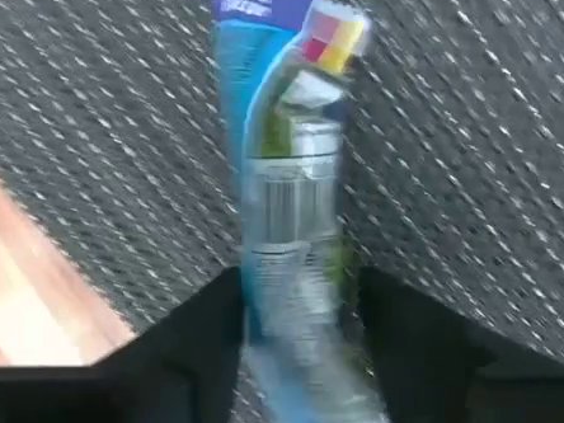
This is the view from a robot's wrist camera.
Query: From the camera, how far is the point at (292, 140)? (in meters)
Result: Approximately 0.088 m.
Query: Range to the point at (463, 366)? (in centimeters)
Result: Approximately 6.3 cm.
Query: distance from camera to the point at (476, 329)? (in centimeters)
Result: Approximately 7.2 cm.
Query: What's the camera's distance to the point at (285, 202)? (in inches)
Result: Approximately 3.6 in.
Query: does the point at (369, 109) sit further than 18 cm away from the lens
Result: No.
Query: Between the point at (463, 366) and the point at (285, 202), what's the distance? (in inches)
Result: Approximately 1.8 in.
